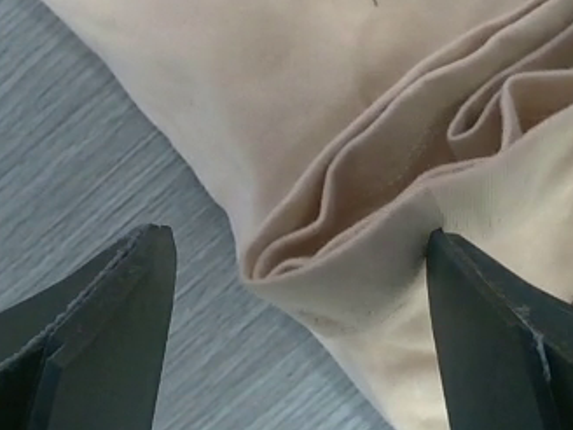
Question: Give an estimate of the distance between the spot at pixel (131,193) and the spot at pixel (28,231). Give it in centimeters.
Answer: 3.5 cm

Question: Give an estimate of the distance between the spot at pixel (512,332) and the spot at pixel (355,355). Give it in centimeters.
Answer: 9.6 cm

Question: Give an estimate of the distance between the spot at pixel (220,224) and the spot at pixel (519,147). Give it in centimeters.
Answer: 9.9 cm

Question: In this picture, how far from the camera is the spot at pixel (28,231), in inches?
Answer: 8.5 in

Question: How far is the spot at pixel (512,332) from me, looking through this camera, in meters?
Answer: 0.089 m

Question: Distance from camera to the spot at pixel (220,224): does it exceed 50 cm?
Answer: no

